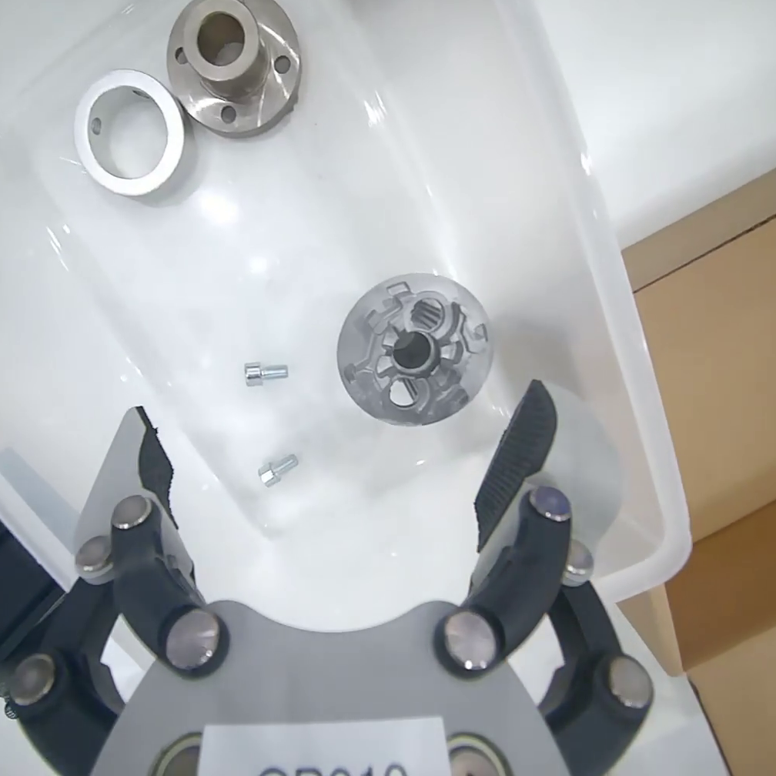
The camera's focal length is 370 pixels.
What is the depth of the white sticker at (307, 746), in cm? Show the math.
True size ≈ 3.2 cm
Opposite edges: (201, 746), (446, 746)
Size in pixels = 446 − 201 = 245 px
Depth = focal length × true size ÷ size in pixels = 370 × 3.2 ÷ 245 = 4.8 cm
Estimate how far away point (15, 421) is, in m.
0.208
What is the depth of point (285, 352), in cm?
20.0
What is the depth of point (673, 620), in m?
0.198
